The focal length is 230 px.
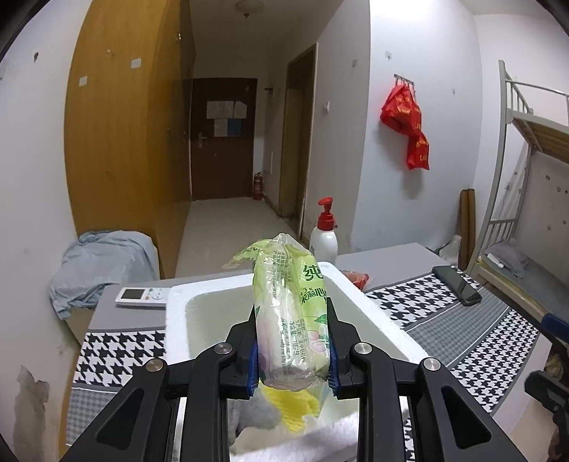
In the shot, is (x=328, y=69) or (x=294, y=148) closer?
(x=328, y=69)

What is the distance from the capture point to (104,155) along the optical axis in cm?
96.2

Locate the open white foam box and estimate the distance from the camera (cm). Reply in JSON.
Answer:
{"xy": [369, 321], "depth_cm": 16.9}

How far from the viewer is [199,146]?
336.1 cm

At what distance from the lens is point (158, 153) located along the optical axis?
1351mm

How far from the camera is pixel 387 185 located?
1486 mm

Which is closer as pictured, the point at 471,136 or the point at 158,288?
the point at 158,288

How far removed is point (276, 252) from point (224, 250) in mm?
2167

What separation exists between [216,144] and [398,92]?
9.701ft

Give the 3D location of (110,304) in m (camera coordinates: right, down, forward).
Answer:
(-0.364, 0.146, 0.361)

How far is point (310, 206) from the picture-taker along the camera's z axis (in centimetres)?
215.0

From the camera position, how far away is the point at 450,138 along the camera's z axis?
1.510m

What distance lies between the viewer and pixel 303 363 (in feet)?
0.236

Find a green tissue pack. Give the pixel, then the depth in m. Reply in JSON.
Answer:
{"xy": [290, 314], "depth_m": 0.088}

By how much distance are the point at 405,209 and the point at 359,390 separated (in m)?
1.818

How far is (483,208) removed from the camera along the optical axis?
1.758 metres

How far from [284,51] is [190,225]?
2.649 metres

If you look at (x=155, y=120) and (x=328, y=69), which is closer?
(x=155, y=120)

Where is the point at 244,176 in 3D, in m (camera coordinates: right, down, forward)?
(-0.676, -0.922, 3.802)
